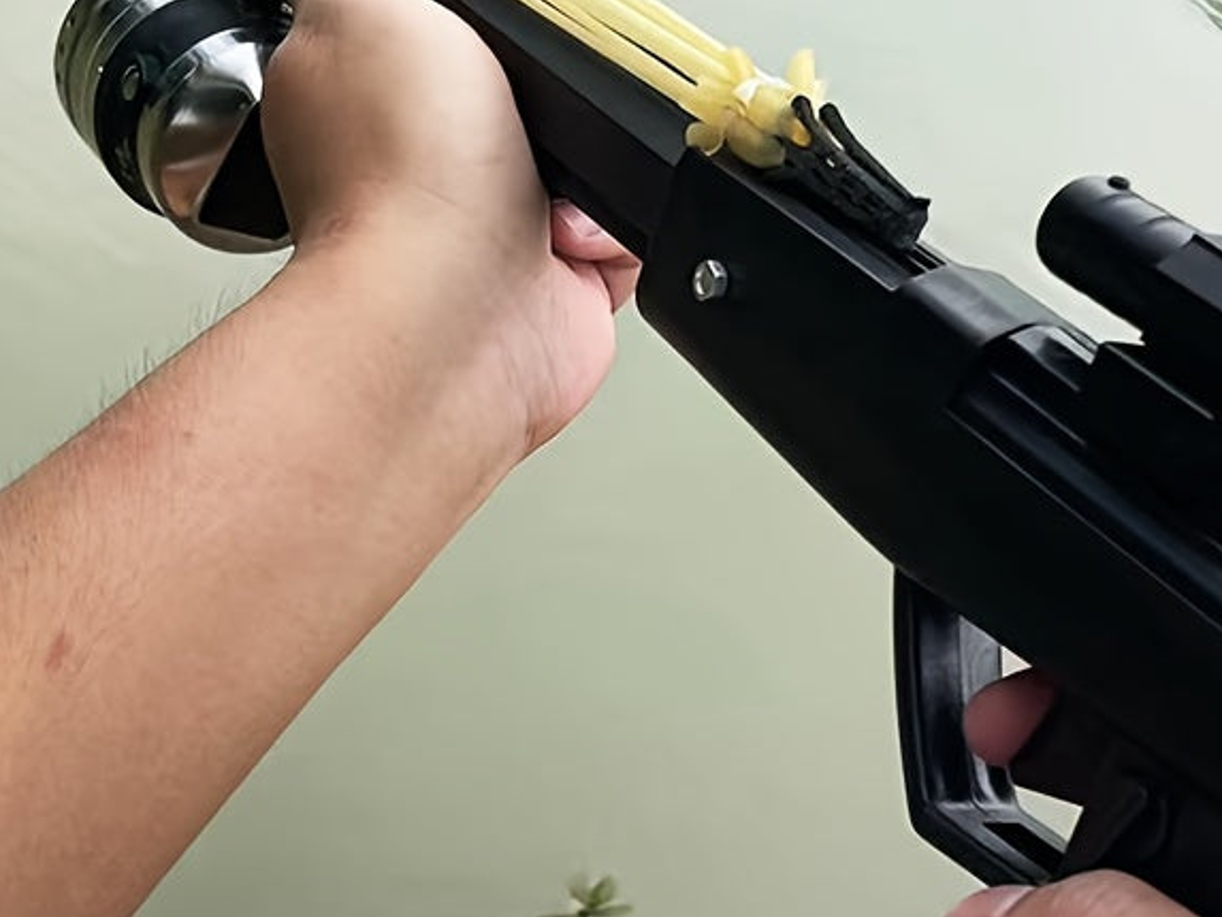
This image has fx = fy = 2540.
> Straight-line distance, the trigger guard seen at 943,751 to the fishing reel seen at 180,90?
~23.9cm
> Which object has the greater depth, the trigger guard or the fishing reel?
the fishing reel
